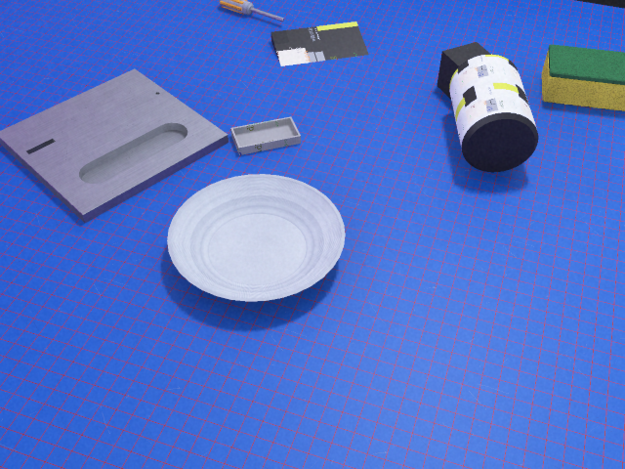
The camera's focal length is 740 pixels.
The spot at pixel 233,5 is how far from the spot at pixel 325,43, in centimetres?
14.4 cm.
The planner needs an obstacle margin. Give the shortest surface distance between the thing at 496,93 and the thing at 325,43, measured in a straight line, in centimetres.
14.1 cm.
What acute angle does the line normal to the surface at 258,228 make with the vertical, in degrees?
0°.
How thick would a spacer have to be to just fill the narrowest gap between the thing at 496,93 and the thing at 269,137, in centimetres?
16.1 cm.
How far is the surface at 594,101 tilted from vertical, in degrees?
0°.
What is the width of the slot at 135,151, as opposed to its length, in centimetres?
3.5 cm.
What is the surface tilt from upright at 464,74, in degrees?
41°.
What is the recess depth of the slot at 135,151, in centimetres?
1.0 cm.
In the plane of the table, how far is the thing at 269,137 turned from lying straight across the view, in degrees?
18°.
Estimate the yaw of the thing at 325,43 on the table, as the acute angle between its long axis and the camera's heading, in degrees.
76°.
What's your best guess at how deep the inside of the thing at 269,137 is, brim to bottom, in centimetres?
0.8 cm.
